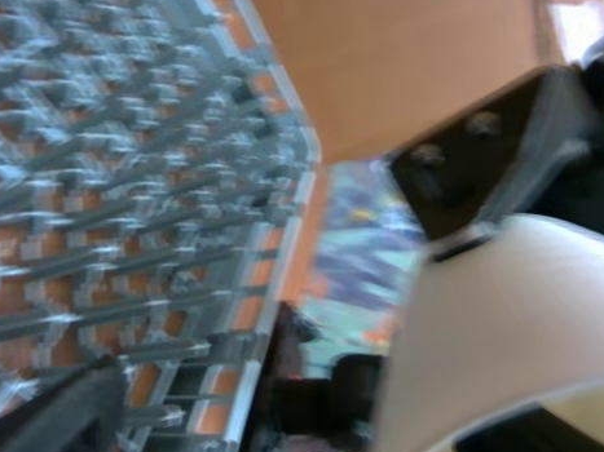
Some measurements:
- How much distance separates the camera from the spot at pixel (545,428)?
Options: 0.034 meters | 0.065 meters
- 0.065 meters
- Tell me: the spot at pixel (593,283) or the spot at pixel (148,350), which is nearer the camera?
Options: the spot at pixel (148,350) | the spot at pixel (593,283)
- the spot at pixel (593,283)
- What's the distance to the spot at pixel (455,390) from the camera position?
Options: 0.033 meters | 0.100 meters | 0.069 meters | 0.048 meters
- 0.069 meters
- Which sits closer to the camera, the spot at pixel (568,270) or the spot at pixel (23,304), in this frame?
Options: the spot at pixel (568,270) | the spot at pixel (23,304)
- the spot at pixel (568,270)
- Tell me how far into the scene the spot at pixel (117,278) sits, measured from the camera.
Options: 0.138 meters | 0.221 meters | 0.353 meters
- 0.353 meters
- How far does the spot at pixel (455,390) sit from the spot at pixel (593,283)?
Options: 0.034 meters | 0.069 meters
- 0.034 meters
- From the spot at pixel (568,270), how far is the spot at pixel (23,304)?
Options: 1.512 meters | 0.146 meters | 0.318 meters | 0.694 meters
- 0.318 meters
